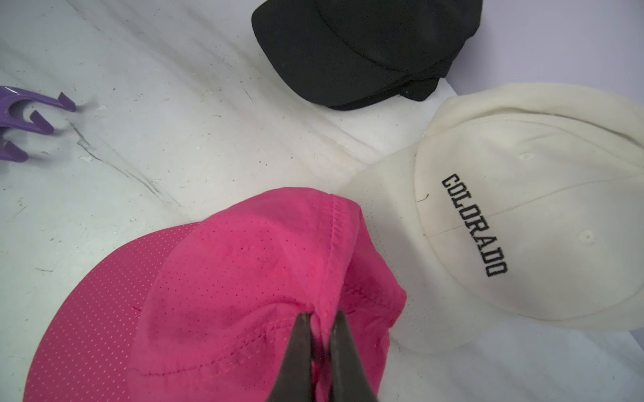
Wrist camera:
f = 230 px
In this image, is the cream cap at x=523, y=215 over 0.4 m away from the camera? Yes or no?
no

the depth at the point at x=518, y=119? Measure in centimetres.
approx. 18.2 cm

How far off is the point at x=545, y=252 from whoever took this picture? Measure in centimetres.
approx. 15.4 cm

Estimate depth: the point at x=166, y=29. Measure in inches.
approx. 11.1 in

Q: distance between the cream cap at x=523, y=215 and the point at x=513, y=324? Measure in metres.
approx. 0.133 m

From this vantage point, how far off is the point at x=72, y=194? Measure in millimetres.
approx. 203 mm

